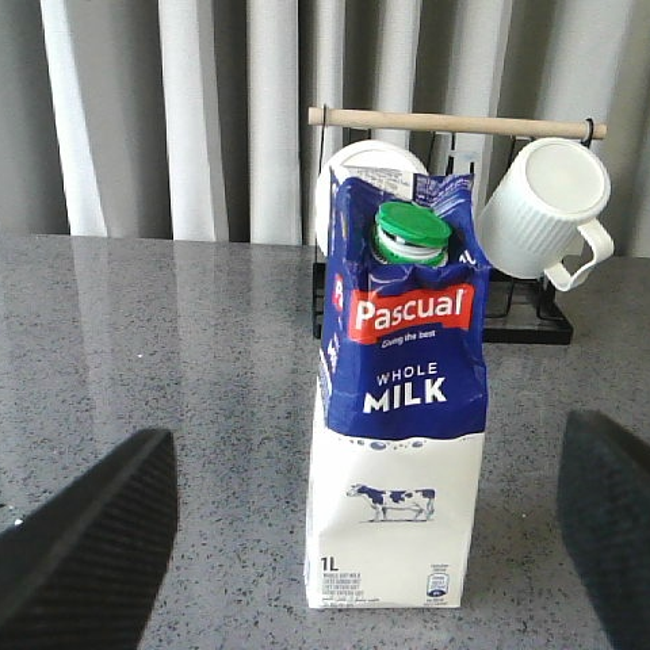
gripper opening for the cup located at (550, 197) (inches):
3.8
